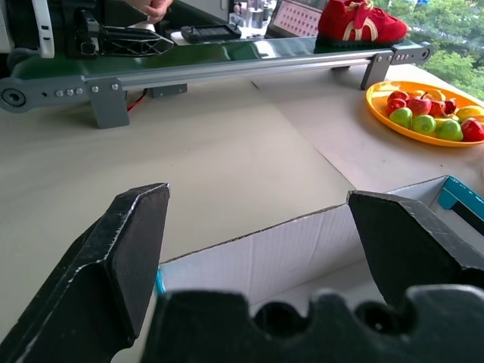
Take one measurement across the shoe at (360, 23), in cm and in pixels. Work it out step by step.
True size ≈ 13.4 cm
Opposite edges: (319, 23), (404, 23)
Size in the image = 404 - 319 = 85 px
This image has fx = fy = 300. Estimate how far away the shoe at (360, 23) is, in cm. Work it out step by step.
Distance = focal length · true size / size in the image = 300 · 13.4 / 85 = 47.3 cm
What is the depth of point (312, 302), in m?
0.053
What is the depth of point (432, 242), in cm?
6.2
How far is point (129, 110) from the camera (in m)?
0.368
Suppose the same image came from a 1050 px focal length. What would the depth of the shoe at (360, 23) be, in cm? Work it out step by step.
Distance = focal length · true size / size in the image = 1050 · 13.4 / 85 = 165.5 cm
